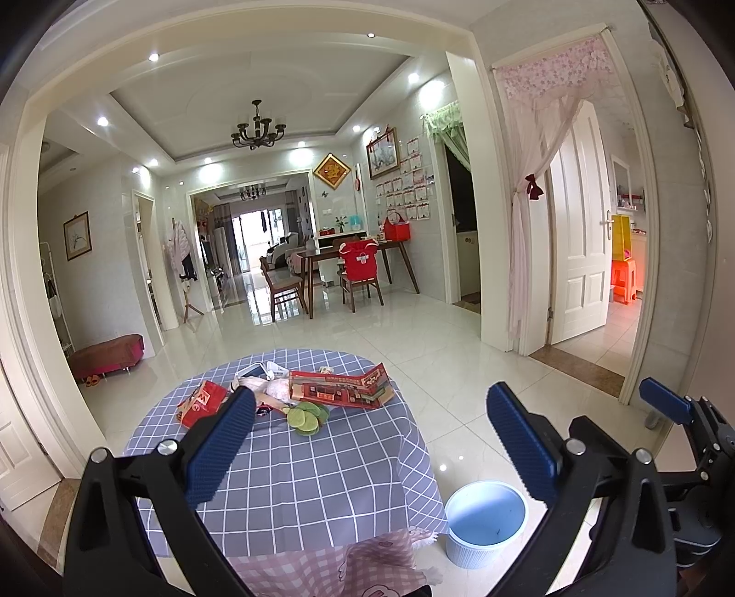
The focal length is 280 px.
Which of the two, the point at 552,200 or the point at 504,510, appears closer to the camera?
the point at 504,510

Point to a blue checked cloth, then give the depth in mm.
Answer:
[299, 478], 292 mm

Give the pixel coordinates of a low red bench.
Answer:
(106, 356)

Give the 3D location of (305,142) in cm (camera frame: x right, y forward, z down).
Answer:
(-105.0, 400.6, -268.4)

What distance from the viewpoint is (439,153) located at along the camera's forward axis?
259.4 centimetres

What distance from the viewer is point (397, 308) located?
3169 millimetres

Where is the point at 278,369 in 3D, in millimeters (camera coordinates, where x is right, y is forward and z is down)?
(-155, 458, 109)

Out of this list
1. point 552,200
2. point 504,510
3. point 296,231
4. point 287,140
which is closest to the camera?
point 504,510

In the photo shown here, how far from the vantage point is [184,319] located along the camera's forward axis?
12.415 ft

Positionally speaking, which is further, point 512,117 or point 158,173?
point 158,173

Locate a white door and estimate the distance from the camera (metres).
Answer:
(579, 239), 1.612 metres

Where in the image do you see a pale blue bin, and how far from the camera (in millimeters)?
[485,521], 667 millimeters

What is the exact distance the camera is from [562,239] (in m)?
1.58

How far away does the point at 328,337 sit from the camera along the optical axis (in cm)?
261.9

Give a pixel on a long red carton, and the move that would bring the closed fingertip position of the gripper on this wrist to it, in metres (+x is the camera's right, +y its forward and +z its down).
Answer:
(342, 391), offset (-0.041, 0.295, 0.097)

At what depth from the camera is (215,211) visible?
15.558 feet

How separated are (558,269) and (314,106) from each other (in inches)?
130.89

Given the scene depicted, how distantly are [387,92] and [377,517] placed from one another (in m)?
3.49

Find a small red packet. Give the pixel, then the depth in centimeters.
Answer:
[202, 402], 42.3 centimeters

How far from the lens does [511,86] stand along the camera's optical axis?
3.608ft

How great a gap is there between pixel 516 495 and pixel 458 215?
2.81 meters

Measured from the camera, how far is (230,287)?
15.786 ft

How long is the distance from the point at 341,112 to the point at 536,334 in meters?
3.60
